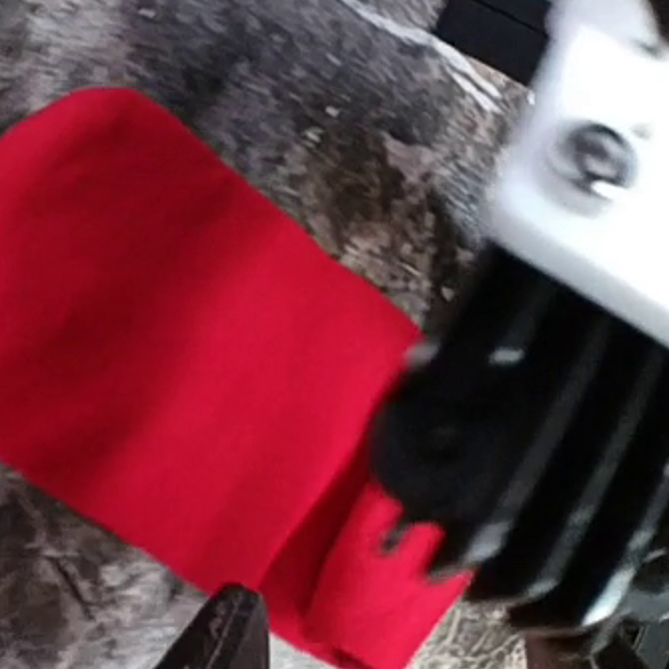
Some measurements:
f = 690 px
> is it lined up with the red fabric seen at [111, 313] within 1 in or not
No
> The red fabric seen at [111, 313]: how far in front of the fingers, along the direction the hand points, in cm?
5.5 cm
